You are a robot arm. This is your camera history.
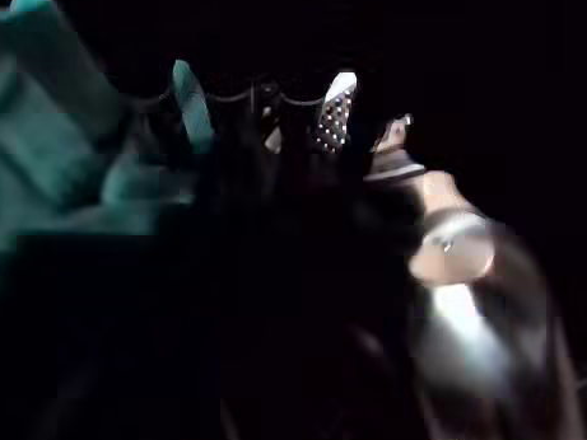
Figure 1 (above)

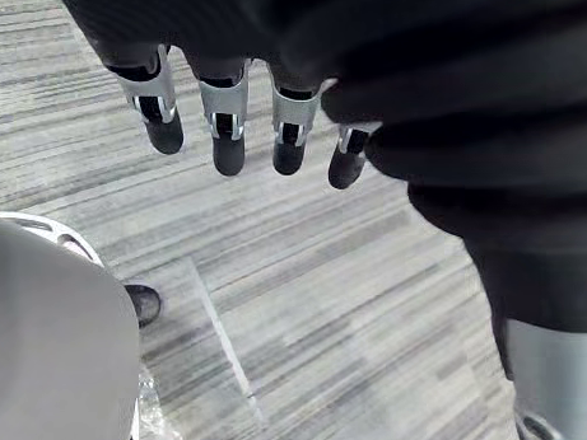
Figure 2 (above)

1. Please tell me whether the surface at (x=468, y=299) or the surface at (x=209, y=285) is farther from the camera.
surface at (x=468, y=299)
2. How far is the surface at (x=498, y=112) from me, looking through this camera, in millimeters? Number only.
78
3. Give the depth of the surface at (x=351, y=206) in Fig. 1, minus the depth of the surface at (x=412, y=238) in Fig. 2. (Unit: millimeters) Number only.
-707
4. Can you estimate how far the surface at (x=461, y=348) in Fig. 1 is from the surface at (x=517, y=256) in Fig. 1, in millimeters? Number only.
31
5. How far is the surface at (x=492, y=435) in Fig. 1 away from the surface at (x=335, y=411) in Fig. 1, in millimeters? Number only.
41
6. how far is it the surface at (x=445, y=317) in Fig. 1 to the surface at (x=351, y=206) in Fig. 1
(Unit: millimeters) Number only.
40
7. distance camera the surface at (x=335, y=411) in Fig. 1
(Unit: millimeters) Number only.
97
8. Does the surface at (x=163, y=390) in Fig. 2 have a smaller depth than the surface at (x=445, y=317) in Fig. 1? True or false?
false
